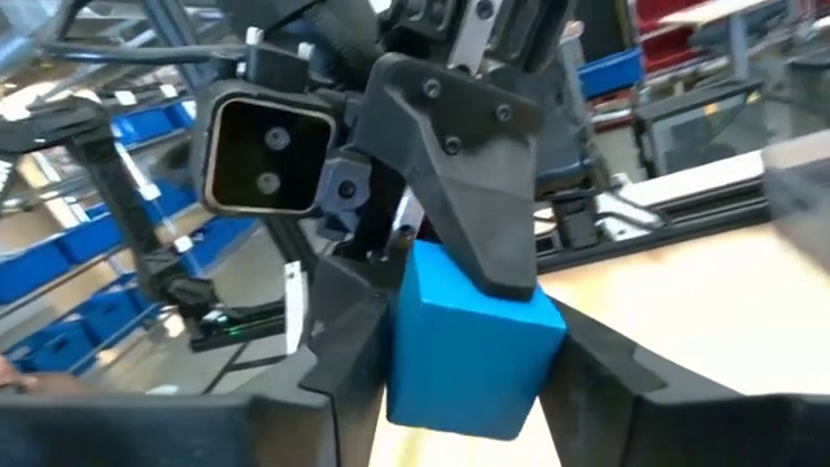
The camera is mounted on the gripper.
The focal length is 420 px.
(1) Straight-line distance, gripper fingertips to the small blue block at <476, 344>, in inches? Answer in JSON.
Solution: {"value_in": 1.0}
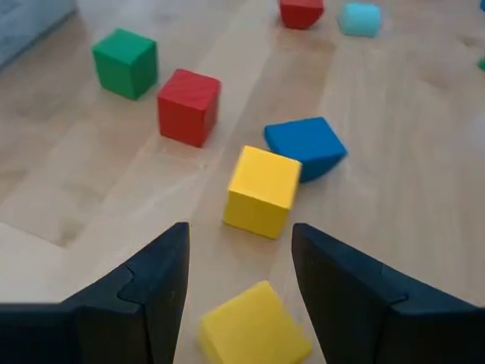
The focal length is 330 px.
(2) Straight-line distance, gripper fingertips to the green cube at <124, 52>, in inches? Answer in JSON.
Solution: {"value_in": 6.1}
